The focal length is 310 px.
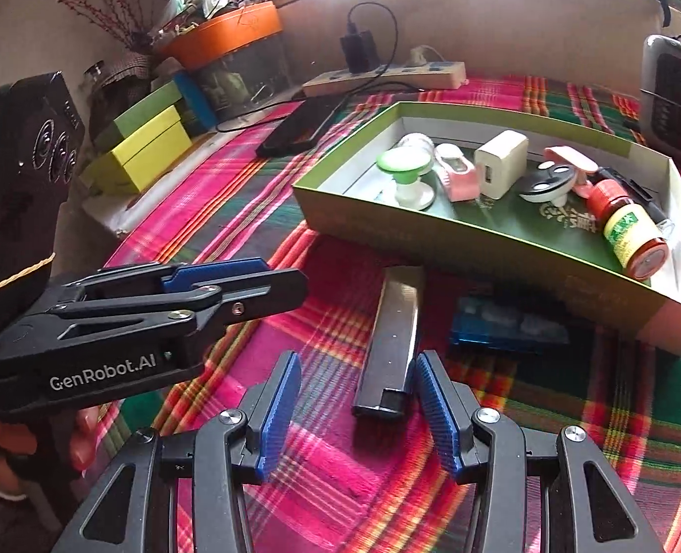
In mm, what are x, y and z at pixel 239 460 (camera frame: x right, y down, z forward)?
(-26, 47, 64)

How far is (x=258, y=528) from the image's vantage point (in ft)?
0.312

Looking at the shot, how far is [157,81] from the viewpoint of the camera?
0.457 meters

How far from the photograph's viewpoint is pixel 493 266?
0.409ft

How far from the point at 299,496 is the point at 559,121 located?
0.279 m

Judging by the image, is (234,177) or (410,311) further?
(234,177)

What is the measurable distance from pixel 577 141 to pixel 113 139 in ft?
2.111

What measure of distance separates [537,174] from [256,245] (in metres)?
0.197

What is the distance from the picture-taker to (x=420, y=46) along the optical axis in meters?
0.356

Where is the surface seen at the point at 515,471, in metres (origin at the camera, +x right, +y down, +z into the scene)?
(0.040, 0.045, 0.051)

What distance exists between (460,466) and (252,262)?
0.139 meters

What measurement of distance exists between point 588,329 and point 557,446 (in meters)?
0.077

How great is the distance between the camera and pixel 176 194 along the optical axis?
347 millimetres

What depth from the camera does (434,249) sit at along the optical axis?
142 millimetres

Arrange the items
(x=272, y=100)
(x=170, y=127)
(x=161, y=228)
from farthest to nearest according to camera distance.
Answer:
(x=272, y=100) → (x=170, y=127) → (x=161, y=228)

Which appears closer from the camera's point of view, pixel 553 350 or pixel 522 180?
pixel 553 350

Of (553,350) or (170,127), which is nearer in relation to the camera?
(553,350)

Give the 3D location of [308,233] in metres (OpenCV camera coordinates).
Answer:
(-0.022, -0.029, 0.205)

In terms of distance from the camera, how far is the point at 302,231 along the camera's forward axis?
0.208 meters

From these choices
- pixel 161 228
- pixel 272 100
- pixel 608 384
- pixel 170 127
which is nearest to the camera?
pixel 608 384

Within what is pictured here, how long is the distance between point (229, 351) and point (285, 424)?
0.277 ft

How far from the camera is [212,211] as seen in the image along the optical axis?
276 millimetres

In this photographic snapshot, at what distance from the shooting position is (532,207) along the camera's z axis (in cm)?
15.9
